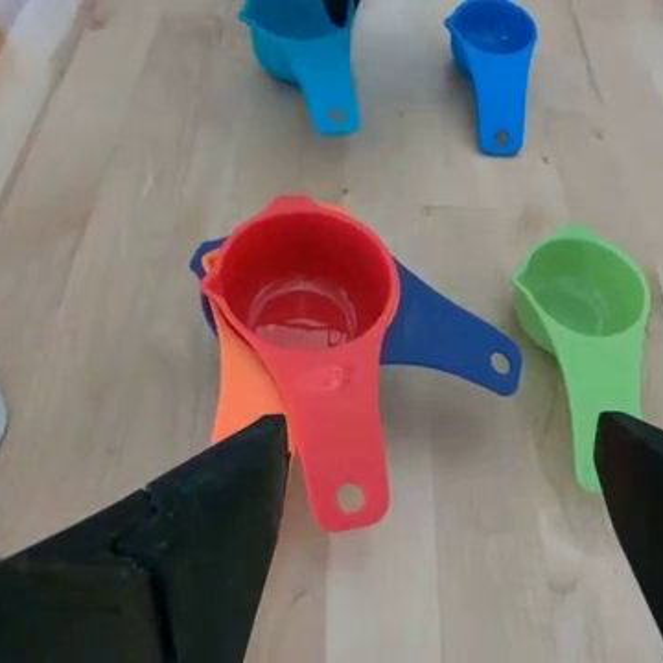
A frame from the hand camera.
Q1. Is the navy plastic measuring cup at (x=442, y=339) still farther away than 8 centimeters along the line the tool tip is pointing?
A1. Yes.

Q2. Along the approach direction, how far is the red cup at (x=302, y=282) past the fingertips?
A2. 6.9 inches.

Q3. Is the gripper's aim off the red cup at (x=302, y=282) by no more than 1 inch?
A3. No.

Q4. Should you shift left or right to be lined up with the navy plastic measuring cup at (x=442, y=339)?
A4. Right.

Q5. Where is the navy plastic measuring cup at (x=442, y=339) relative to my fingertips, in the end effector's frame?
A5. Right 0.6 inches; down 1.5 inches; forward 5.8 inches.

